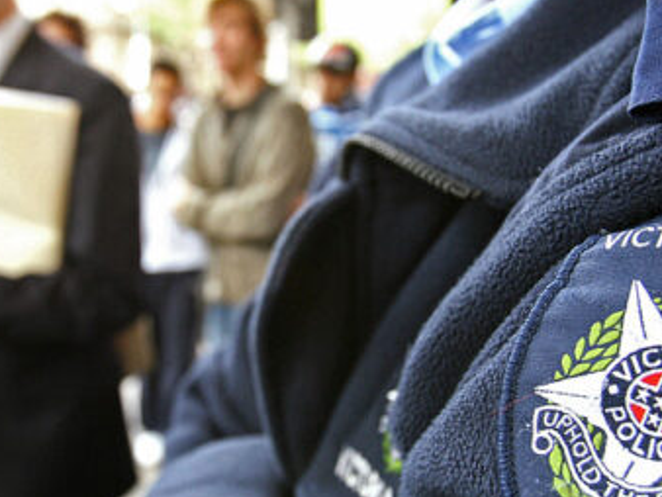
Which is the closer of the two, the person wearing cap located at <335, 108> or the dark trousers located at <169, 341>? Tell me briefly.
The dark trousers is closest.
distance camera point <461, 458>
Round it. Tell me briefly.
About 58 cm.
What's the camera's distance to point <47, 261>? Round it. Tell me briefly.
132 cm.
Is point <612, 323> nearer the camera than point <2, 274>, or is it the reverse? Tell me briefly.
Looks like point <612, 323>.
